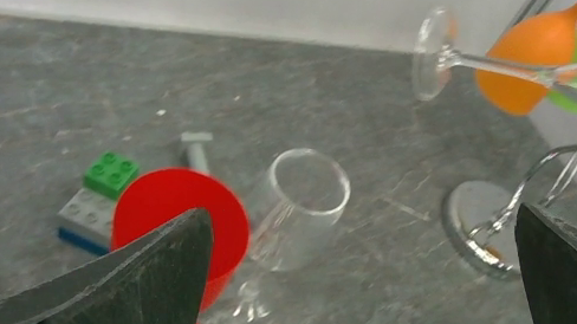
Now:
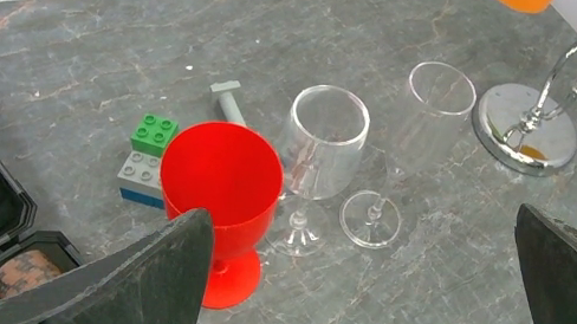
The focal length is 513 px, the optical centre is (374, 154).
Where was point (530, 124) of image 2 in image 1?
[497, 224]
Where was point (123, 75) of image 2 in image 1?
[89, 107]
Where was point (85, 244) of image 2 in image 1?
[1, 285]
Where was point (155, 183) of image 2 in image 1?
[100, 227]
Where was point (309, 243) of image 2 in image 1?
[256, 318]
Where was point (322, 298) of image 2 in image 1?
out of view
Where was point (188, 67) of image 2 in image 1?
[160, 112]
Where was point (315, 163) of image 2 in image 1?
[281, 231]
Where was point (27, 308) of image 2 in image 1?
on the gripper
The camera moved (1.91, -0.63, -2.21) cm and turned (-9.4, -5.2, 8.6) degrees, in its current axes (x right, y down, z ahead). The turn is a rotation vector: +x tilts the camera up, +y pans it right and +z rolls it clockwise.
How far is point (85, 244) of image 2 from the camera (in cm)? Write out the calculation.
In image 1: (1, 285)
Lens distortion: small
Without the rotation = (1, 285) rotated by (9.4, 5.2, -8.6) degrees = (94, 239)
Disparity in x = 94 − 85 = 9 px, too small to triangulate
Depth ≈ 45.4 cm
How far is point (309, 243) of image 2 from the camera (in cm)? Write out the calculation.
In image 1: (256, 318)
Lens distortion: small
Without the rotation = (256, 318) rotated by (9.4, 5.2, -8.6) degrees = (326, 239)
Disparity in x = 326 − 309 = 17 px
Pixels from centre = 326 − 374 = -48 px
Depth = (focal length × move right − pixels from centre × move ahead) ÷ disparity = (513 × 1.91 − (-48) × (-2.21)) ÷ 17 = (979.83 − 106.08) ÷ 17 = 873.75 ÷ 17 = 51.4 cm
